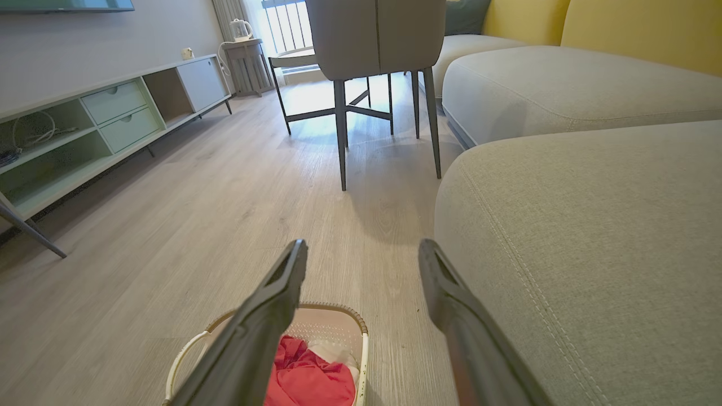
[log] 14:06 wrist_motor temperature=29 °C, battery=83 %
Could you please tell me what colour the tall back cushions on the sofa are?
The tall back cushions at the right are mostly yellow.

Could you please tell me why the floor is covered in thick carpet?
It isn't carpeted; it's wood-look flooring.

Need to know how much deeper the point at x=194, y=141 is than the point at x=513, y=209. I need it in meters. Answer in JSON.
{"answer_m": 1.73}

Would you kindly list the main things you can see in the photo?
I can see a sofa, a chair, a long low cabinet, a basket with cloth in it, part of a screen on the wall, and two gripper fingers.

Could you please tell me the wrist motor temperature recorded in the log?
The log recorded a wrist motor temperature of 29 °C.

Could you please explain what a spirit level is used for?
A spirit level is used to check whether a surface is truly horizontal or vertical.

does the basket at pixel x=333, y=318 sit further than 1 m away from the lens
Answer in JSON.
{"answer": false}

